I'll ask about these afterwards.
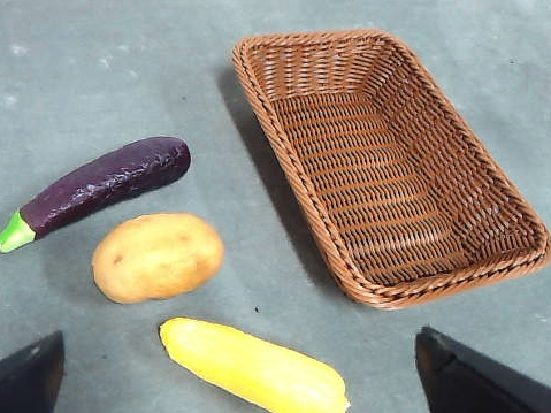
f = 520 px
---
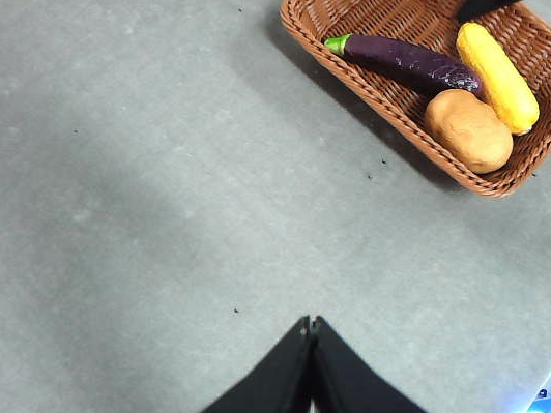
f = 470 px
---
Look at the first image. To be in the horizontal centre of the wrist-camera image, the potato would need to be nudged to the right.
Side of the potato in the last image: right.
